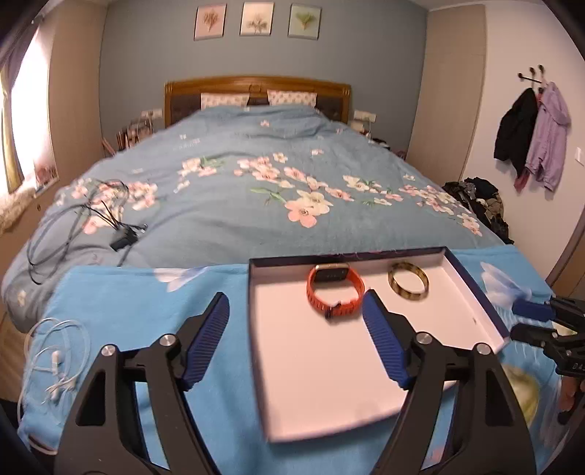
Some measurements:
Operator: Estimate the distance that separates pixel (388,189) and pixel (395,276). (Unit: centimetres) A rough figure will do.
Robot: Roughly 59 cm in a straight line.
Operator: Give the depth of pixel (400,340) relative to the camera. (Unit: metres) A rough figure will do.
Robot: 0.07 m or so.
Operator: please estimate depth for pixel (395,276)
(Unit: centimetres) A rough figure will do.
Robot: Depth: 28 cm.
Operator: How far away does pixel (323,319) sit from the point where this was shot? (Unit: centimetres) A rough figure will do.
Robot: 22 cm from the camera.
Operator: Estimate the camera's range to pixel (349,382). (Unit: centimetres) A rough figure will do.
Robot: Roughly 16 cm.
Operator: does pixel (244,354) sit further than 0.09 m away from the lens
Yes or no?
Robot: yes
